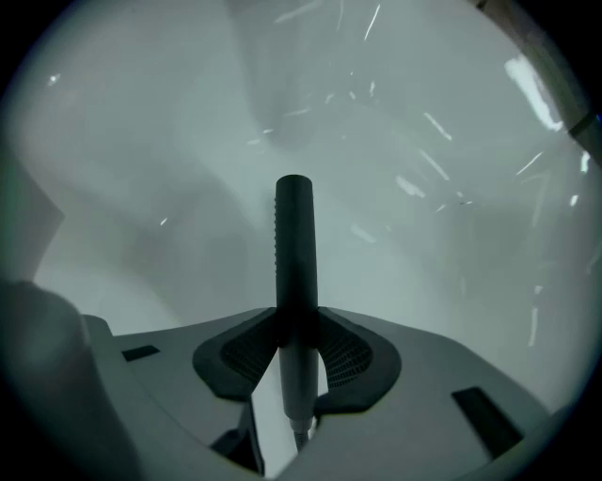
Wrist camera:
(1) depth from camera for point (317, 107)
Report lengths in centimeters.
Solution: ~28.5 centimetres
